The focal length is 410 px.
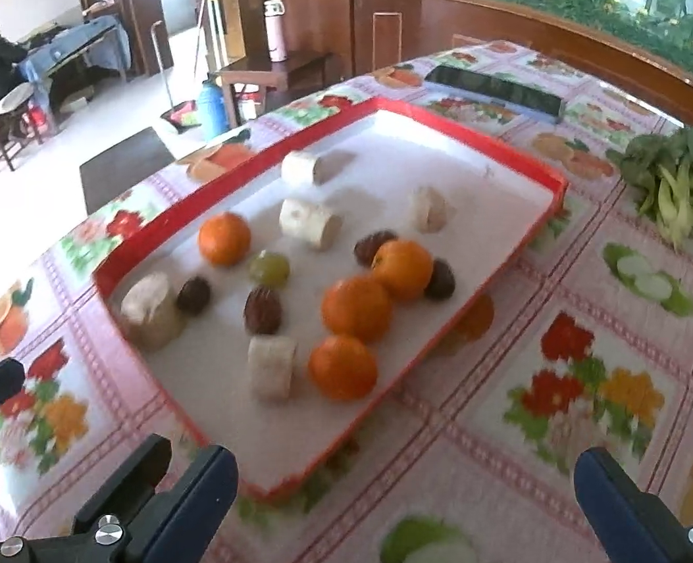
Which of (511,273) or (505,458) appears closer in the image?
(505,458)

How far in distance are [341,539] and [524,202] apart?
26.6cm

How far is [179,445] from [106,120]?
3.082 metres

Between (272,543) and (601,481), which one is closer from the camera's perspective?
(601,481)

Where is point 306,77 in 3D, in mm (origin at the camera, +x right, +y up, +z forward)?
(-165, 748, 1346)

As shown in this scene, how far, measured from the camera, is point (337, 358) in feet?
0.596

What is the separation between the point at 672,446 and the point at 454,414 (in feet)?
0.442

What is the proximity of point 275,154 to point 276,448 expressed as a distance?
22.8 cm

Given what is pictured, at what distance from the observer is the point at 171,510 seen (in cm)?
7.2

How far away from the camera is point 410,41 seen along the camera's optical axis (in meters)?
1.293

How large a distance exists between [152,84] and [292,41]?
197.6 centimetres

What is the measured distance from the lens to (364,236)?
0.273 metres

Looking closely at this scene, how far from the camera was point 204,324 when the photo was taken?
0.235 m

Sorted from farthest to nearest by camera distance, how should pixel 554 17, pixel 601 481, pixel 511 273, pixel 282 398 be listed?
pixel 554 17, pixel 511 273, pixel 282 398, pixel 601 481

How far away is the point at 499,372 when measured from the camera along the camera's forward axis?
0.203m

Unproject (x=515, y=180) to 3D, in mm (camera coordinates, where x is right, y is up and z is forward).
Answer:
(133, 85, 301)

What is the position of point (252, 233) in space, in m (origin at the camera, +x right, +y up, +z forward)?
(-0.067, 0.035, 0.284)

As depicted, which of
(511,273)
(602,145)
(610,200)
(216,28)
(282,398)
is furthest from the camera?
(216,28)

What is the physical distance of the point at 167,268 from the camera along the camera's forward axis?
0.887 feet

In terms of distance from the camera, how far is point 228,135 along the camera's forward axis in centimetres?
37.2

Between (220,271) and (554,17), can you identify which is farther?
(554,17)

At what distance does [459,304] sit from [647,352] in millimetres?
128

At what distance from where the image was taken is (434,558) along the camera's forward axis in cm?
14.5
